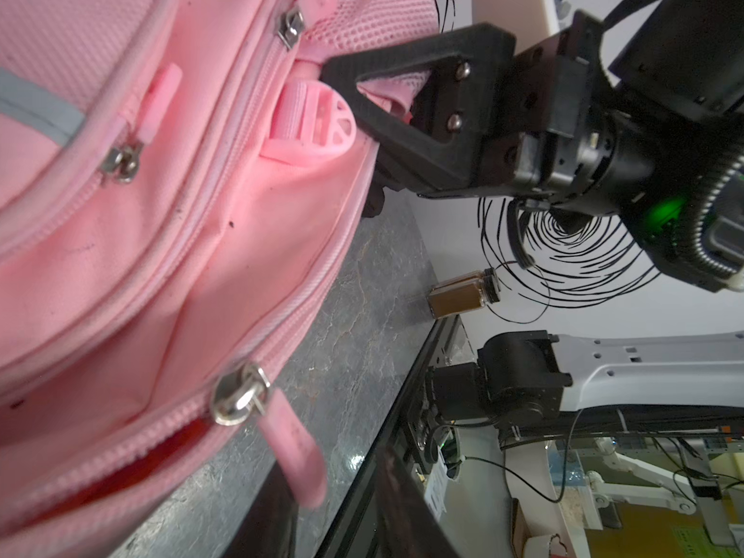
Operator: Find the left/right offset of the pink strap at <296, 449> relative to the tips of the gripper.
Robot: Left: 0.4 inches.
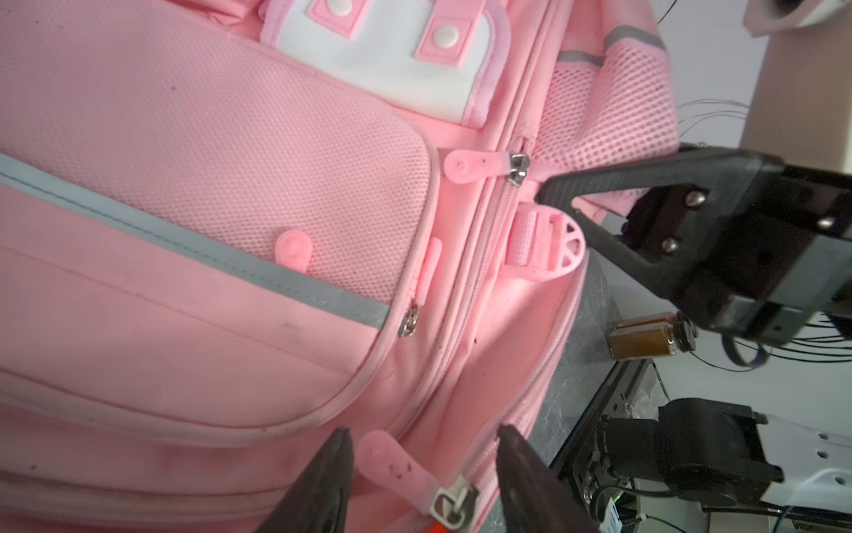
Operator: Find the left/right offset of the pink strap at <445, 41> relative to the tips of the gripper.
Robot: Right: 0.4 inches.
